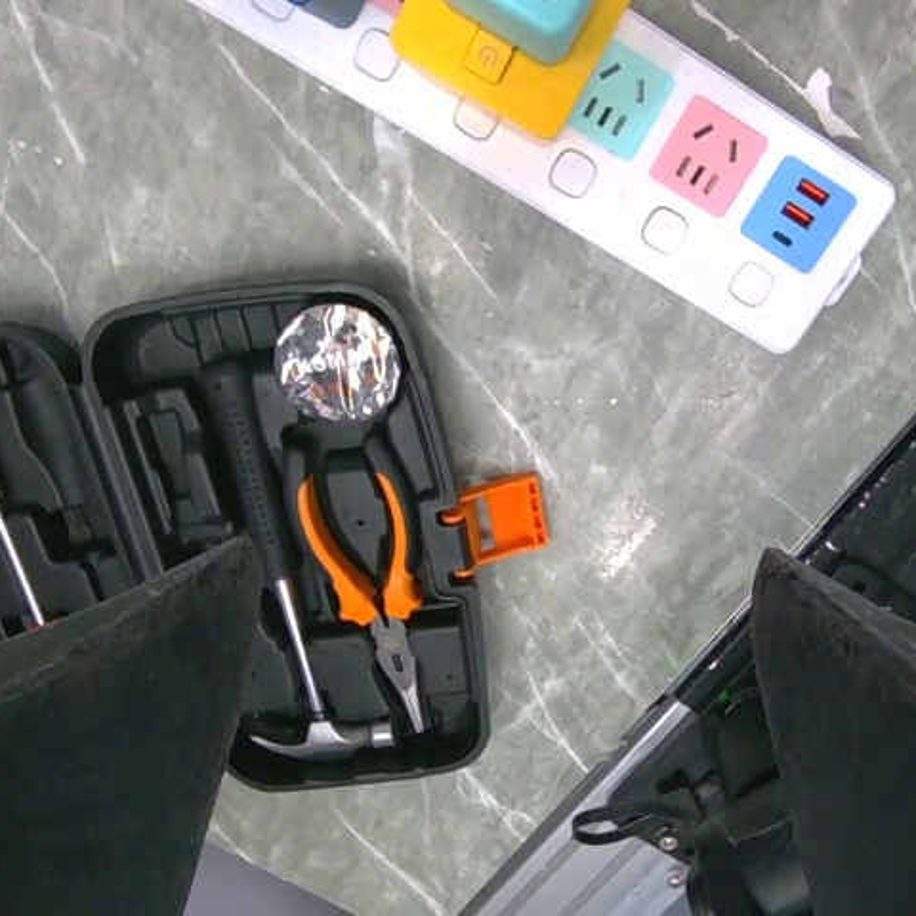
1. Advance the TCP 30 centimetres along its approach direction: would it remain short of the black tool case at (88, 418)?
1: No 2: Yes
1: No
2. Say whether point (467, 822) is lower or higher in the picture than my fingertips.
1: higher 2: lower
2: lower
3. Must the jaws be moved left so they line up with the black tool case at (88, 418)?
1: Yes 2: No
1: Yes
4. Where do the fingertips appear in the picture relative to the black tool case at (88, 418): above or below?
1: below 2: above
1: below
